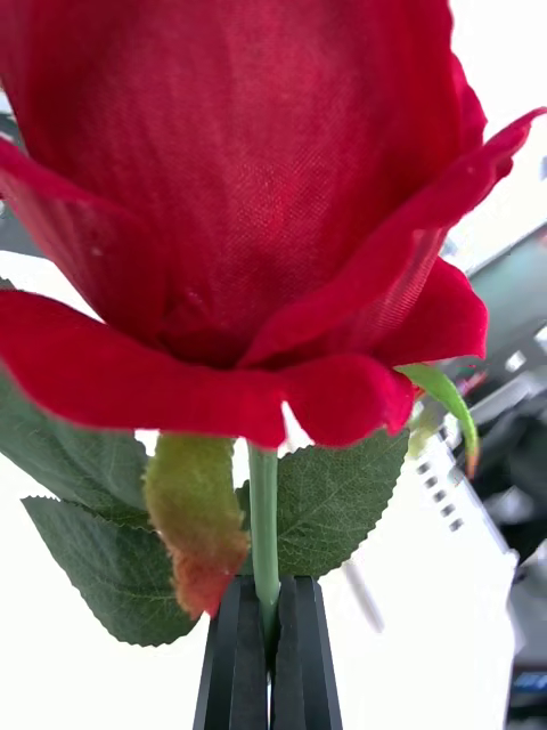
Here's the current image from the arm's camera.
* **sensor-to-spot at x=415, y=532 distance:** 0.74 meters
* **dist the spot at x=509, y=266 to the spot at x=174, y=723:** 4.03 meters
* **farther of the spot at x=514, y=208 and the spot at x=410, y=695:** the spot at x=514, y=208
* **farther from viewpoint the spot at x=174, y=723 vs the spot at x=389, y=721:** the spot at x=389, y=721
